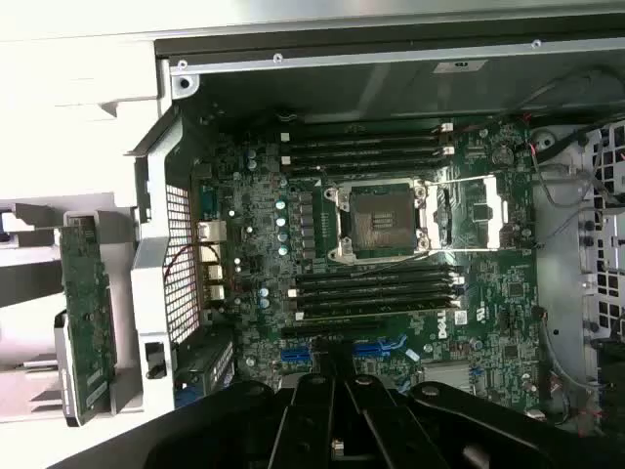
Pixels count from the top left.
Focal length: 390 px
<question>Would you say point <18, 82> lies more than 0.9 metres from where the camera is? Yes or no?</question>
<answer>No.</answer>
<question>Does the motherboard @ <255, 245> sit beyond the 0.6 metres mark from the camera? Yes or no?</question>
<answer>No.</answer>
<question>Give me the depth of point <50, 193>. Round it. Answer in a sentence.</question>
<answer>In this image, the depth of point <50, 193> is roughly 0.37 metres.</answer>
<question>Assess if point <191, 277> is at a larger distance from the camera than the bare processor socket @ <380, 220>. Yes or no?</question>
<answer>No.</answer>
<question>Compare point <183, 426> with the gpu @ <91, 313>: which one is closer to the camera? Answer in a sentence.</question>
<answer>Weighing point <183, 426> against the gpu @ <91, 313> for camera distance, the nearer is point <183, 426>.</answer>
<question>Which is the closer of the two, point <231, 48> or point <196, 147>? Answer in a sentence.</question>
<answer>Between point <196, 147> and point <231, 48>, the nearer to the camera turns out to be point <231, 48>.</answer>
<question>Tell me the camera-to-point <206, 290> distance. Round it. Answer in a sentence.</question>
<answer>The range from the camera to point <206, 290> is 0.34 metres.</answer>
